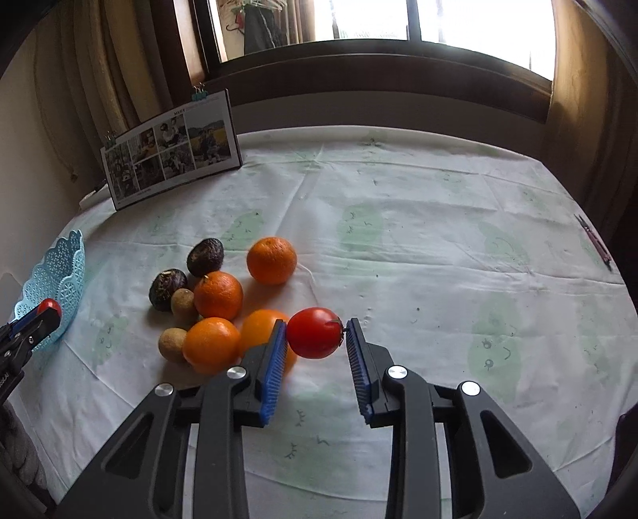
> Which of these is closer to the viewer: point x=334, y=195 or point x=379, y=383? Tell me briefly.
Pretty sure it's point x=379, y=383.
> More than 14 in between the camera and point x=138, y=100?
yep
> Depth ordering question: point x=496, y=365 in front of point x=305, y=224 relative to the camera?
yep
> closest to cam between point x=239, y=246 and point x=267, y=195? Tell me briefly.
That's point x=239, y=246.
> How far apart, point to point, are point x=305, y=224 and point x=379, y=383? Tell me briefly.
7.6 in
